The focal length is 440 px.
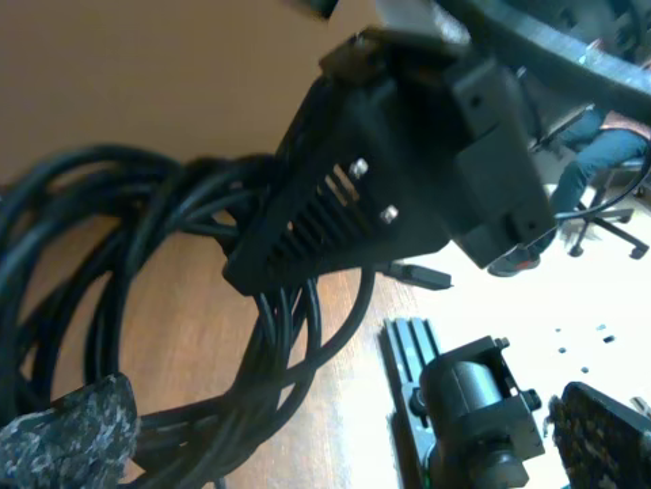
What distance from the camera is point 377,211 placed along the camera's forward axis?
5.90 inches

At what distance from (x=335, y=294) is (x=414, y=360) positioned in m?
0.15

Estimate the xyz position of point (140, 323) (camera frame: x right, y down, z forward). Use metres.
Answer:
(-0.221, 0.095, 0.543)

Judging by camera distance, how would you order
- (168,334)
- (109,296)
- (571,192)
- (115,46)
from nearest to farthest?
(109,296)
(168,334)
(115,46)
(571,192)

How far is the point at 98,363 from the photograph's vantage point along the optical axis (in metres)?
0.13

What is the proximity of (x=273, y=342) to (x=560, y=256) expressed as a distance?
220.0cm

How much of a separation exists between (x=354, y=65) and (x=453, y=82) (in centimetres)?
4.8

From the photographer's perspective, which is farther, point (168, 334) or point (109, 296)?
point (168, 334)

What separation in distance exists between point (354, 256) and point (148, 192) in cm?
7.1

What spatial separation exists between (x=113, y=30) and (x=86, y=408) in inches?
28.53

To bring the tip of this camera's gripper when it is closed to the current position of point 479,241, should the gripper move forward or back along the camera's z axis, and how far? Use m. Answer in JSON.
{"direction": "forward", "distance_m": 0.042}

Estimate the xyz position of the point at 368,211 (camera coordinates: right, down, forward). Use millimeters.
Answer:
(15, -11, 151)

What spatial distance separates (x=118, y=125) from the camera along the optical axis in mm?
745

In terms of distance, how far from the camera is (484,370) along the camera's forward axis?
30.1 cm

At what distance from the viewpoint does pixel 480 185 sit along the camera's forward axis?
126mm

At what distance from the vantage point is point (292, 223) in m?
0.16

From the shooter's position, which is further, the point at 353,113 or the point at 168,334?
the point at 168,334

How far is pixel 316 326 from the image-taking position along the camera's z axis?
0.18 m

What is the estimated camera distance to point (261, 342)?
6.90 inches

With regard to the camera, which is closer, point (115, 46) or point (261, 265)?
point (261, 265)

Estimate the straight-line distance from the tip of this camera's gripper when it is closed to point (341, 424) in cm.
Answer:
38.3

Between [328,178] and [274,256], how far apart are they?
1.45 inches

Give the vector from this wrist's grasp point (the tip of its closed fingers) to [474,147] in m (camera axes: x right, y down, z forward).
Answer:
(0.036, -0.061, 0.024)

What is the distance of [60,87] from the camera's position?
2.310ft

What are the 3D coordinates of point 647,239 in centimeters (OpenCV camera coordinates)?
(168.5, -2.5, 217.7)

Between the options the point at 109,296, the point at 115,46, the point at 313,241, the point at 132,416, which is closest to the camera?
the point at 132,416

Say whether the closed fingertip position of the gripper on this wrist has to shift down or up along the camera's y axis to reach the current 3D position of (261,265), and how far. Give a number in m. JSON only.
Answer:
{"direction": "up", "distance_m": 0.026}
